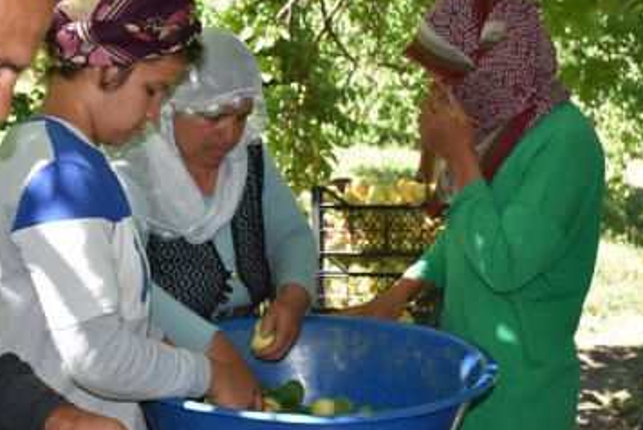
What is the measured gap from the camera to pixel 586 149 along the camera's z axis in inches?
117

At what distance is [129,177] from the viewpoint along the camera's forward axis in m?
3.01

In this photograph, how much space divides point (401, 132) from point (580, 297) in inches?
639

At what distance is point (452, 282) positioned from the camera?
326 centimetres

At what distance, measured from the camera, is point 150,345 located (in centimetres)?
219

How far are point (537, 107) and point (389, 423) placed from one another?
130 centimetres

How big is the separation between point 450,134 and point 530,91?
242 mm

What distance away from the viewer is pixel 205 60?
304 cm

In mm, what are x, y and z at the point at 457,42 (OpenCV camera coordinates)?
(381, -486, 3141)

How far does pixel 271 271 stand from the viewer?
339 centimetres

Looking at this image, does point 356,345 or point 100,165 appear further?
point 356,345

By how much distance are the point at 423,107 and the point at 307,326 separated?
730 millimetres

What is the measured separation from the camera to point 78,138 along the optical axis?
219 centimetres

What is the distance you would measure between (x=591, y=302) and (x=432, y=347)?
7588mm

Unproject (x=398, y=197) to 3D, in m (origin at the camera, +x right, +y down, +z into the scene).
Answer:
(0.34, -0.07, 4.94)

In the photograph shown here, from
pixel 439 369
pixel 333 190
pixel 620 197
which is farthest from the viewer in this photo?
pixel 620 197

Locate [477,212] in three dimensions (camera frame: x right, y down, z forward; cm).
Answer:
(41, 0, 292)

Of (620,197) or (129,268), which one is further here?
(620,197)

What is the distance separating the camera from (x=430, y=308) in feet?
13.3

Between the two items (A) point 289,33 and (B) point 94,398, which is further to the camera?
(A) point 289,33

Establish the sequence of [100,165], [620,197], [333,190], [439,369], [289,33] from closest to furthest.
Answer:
[100,165] → [439,369] → [333,190] → [289,33] → [620,197]

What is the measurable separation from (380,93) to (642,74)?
127 inches

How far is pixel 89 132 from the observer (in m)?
2.30
